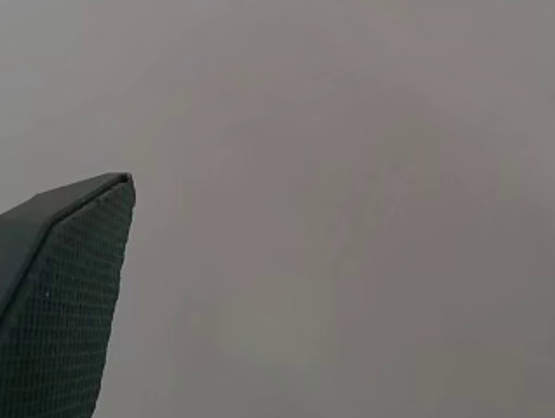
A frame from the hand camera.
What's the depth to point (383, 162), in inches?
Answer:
~7.9 in
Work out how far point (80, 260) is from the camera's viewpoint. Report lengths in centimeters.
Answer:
~8.3 cm
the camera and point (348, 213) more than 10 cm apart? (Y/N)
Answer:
Y
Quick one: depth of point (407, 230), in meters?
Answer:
~0.181 m
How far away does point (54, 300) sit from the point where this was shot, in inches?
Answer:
~2.9 in
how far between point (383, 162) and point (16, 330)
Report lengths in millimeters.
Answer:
~147 mm
